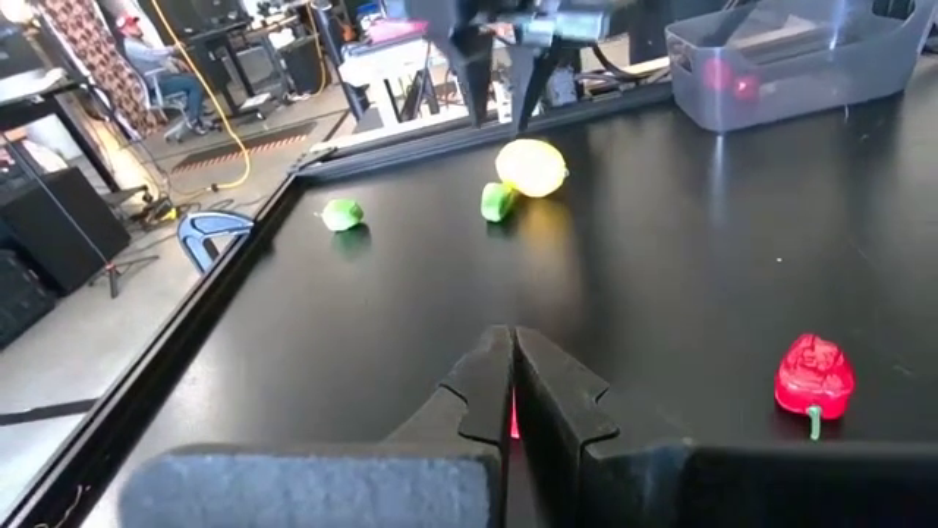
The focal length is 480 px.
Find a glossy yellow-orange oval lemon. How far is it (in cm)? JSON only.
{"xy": [529, 162], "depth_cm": 42.2}
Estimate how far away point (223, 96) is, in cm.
449.9
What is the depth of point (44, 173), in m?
2.72
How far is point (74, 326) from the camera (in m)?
2.38
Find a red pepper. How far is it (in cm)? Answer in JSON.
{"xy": [815, 382], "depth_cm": 20.1}
